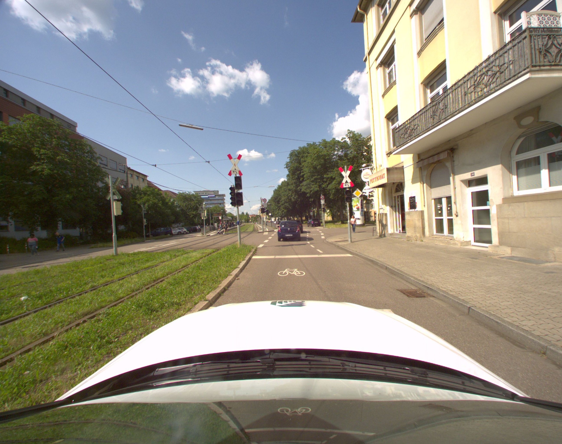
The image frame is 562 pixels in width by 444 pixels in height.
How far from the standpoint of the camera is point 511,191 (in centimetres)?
645

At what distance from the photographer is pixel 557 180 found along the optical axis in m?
5.45

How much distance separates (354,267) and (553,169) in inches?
225

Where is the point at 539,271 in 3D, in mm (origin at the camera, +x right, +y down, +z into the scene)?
(5395, 1059, 4463)

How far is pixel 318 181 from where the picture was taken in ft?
104

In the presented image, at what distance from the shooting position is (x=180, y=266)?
754cm

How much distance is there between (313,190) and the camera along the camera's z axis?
31430 mm

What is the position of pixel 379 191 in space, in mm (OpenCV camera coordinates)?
(6215, -1912, 13856)

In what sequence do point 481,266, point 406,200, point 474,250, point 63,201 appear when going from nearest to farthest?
point 481,266 → point 474,250 → point 406,200 → point 63,201

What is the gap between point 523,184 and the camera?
633 cm

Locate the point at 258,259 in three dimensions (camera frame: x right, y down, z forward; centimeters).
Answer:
(-102, 151, 825)

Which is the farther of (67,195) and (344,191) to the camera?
(344,191)

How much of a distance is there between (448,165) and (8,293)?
47.2ft

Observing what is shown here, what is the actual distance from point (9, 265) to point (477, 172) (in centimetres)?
2298

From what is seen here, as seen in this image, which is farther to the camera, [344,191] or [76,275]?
[344,191]

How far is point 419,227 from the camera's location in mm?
10030

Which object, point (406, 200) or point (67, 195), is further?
point (67, 195)

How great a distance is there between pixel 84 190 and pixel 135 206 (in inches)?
445

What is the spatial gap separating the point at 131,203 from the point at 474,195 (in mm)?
41228

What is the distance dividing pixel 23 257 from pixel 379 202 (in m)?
26.6

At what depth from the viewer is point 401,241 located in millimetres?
10294

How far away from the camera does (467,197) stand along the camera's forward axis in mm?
7887

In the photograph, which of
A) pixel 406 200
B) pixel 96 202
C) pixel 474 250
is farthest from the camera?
pixel 96 202
